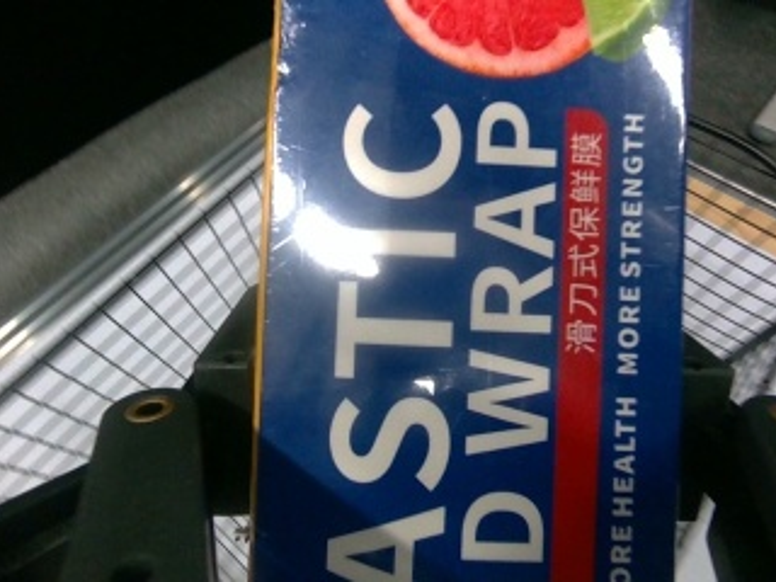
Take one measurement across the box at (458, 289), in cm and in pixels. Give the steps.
Physical size ≈ 4.6 cm
Edge pixels: (261, 285), (680, 294)
Size in pixels = √((680 - 261)² + (294 - 285)²) = 419 px
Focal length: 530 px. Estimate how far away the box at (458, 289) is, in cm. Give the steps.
Distance from the camera = focal length · physical size / size in pixels = 530 · 4.6 / 419 = 5.8 cm
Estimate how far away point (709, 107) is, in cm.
124.6
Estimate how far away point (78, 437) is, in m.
0.33
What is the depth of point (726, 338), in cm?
32.9
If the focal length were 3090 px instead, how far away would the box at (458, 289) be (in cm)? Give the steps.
Distance from the camera = focal length · physical size / size in pixels = 3090 · 4.6 / 419 = 33.9 cm
